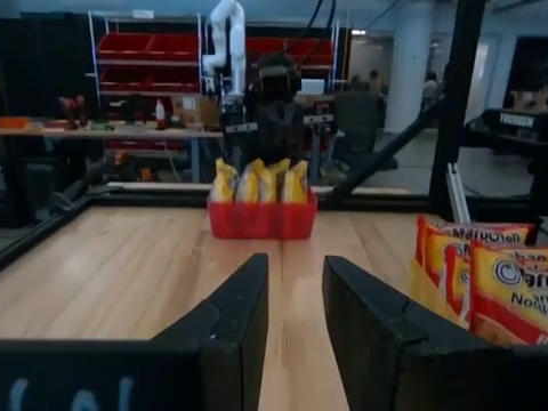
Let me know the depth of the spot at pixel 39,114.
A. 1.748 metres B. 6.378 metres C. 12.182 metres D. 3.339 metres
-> D. 3.339 metres
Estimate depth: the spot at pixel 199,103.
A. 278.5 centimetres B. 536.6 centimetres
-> A. 278.5 centimetres
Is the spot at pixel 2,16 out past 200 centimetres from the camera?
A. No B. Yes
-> B. Yes
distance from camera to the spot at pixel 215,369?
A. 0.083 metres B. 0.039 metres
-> B. 0.039 metres
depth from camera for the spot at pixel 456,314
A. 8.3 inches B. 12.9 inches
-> B. 12.9 inches
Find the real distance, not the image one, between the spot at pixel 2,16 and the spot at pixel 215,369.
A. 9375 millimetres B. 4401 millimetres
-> B. 4401 millimetres
